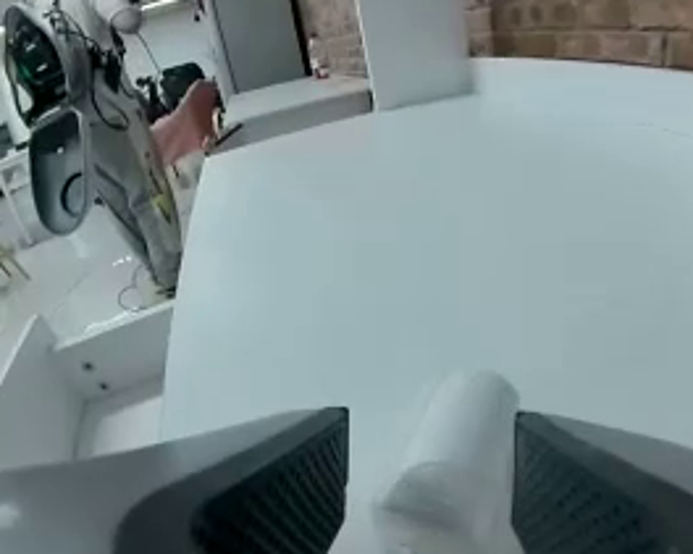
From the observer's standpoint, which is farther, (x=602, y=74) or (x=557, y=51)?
(x=557, y=51)

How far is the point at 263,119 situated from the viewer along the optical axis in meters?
1.29

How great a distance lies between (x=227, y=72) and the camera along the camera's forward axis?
2.50 metres

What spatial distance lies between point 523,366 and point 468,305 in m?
0.06

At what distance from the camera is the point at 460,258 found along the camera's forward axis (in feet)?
0.90

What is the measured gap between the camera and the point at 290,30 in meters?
2.46

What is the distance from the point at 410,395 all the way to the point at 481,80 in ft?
2.53

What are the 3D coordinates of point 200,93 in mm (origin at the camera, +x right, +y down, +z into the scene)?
(-1322, -1555, 3243)

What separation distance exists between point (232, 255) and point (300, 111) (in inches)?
42.94

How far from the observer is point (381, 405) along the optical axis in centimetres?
19.2

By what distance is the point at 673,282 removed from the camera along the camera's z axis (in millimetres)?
188

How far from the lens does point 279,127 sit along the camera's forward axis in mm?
1317

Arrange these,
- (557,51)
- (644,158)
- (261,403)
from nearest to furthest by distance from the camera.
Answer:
(261,403) < (644,158) < (557,51)

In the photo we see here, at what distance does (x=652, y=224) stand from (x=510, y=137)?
11.31 inches

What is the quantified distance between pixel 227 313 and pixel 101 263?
2792 millimetres

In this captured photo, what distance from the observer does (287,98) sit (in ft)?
4.87

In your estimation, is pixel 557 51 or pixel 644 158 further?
pixel 557 51

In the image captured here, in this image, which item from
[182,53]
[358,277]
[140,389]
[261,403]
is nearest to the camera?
[261,403]

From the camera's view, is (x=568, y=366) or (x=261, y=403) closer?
(x=568, y=366)

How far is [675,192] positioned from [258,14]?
2830 millimetres

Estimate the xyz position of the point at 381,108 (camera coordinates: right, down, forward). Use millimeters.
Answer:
(66, -353, 786)

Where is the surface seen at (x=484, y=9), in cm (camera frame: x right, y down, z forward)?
(29.6, -61.7, 74.6)

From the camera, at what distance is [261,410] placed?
0.686ft
